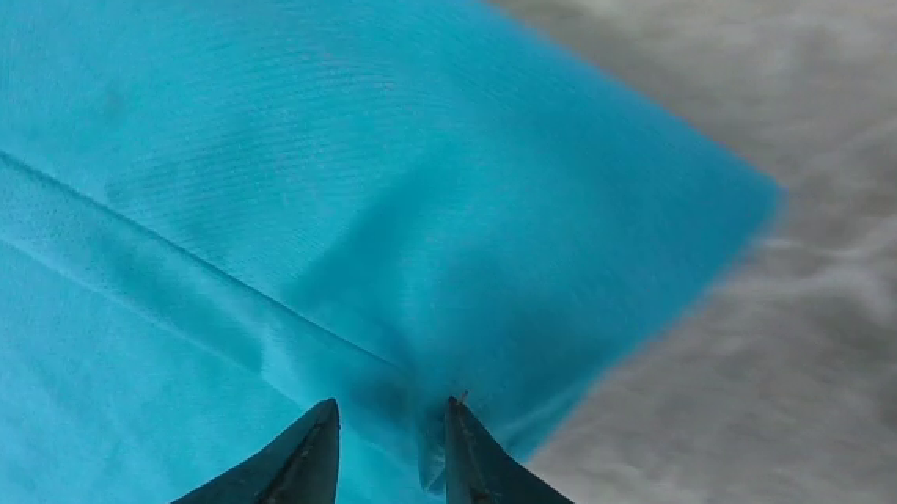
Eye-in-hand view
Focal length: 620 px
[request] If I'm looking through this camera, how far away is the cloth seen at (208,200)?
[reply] The camera is 141 mm from the cloth seen at (208,200).
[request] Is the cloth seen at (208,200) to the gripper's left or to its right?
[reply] I'd say left.
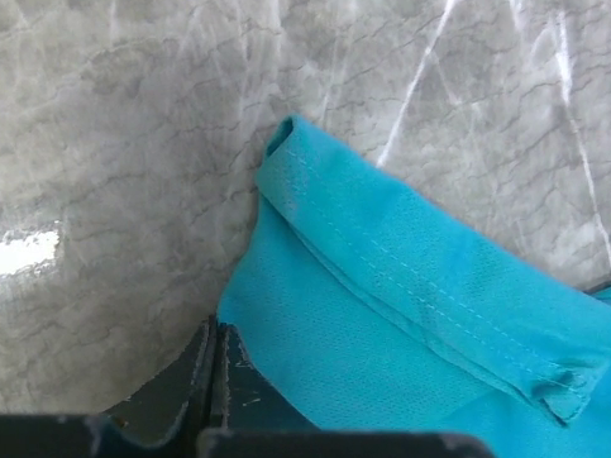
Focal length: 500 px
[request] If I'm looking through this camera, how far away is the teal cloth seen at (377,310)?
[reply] The camera is 167 mm from the teal cloth seen at (377,310).
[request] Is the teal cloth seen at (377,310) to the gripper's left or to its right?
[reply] I'd say right.
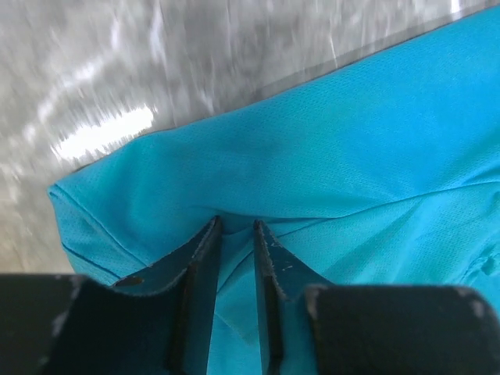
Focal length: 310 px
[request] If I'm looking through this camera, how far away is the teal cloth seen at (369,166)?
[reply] The camera is 152 mm from the teal cloth seen at (369,166).
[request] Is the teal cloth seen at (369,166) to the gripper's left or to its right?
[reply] I'd say right.
